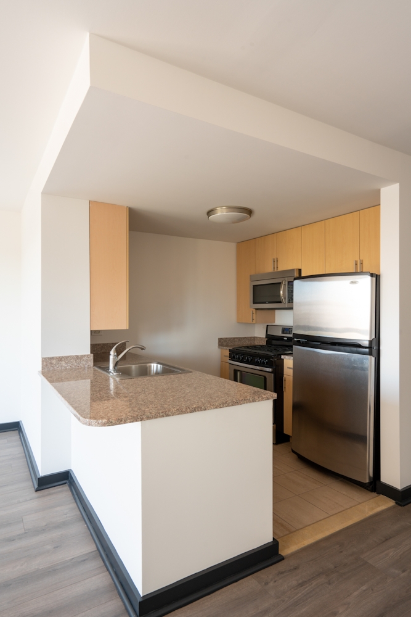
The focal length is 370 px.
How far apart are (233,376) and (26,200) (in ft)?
9.21

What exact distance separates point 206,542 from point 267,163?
2.03 meters

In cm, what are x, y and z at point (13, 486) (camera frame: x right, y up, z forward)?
(-143, -133, 278)

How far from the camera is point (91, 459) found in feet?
7.53

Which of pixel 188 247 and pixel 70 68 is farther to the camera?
pixel 188 247

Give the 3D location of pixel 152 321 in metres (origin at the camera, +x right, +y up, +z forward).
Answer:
(-0.59, -0.15, 4.13)

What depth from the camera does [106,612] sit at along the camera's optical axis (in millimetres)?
1601

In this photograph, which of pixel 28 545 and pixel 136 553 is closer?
pixel 136 553

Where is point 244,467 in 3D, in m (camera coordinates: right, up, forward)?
(0.20, -0.80, 1.87)

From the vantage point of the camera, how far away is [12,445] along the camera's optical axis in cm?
363

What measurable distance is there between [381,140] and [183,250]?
96.4 inches

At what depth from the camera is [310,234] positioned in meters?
3.59

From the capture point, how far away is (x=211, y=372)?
457 cm

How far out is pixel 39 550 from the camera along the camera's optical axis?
2.04 metres

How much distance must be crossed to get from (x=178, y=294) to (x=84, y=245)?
1.66m

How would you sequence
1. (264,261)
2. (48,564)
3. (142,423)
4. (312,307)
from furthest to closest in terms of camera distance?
1. (264,261)
2. (312,307)
3. (48,564)
4. (142,423)

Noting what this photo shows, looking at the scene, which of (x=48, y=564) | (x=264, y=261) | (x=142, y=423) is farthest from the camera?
(x=264, y=261)

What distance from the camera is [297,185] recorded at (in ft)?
8.42

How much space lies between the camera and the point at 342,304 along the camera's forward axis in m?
2.79

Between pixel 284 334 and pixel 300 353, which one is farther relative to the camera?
pixel 284 334

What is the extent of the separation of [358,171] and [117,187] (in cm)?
160

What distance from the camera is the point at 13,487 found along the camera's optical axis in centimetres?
276

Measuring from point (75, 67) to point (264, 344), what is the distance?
12.0 ft
